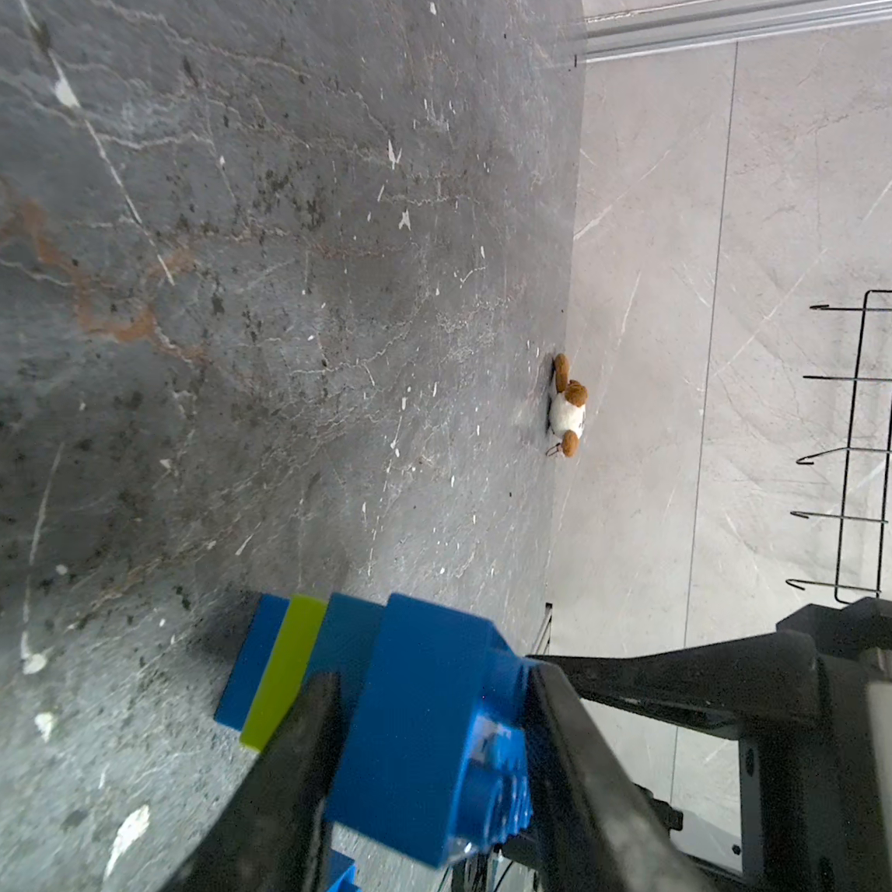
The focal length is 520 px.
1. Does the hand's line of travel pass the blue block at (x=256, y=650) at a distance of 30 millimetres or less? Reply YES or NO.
NO
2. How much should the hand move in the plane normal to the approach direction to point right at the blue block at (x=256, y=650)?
48 millimetres left and 31 millimetres down
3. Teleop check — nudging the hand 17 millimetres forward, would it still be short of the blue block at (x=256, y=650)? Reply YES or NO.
YES
